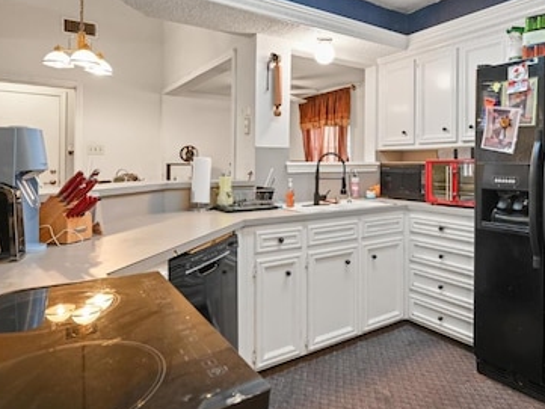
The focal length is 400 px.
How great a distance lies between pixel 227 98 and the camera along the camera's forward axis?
5.61m

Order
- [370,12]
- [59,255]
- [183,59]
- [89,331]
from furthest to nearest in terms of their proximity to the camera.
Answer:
[183,59]
[370,12]
[59,255]
[89,331]

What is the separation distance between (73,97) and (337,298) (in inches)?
145

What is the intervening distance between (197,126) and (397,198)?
3.21 meters

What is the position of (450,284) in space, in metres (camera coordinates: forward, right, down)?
(2.50, 1.17, 0.52)

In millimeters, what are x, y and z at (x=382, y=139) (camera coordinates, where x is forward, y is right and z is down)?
(3326, 963, -563)

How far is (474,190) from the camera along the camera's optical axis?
87.1 inches

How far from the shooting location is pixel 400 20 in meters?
3.05

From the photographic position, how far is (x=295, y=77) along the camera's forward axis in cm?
520

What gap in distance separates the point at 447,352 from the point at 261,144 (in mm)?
1861

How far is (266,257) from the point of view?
2.31 m

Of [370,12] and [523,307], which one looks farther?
[370,12]

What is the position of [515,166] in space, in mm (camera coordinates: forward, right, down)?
(1913, 1275, -195)

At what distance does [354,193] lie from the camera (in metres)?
3.27

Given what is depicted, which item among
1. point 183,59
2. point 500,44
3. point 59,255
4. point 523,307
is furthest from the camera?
point 183,59

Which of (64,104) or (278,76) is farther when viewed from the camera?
(64,104)

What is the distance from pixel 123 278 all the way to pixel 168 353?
534 millimetres

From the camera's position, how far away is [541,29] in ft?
6.11

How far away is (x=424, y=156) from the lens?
3336 millimetres

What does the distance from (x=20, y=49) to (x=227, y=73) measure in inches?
80.0

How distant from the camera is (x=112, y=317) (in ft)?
2.79

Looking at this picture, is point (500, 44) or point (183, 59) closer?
point (500, 44)

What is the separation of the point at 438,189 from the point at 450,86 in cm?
76
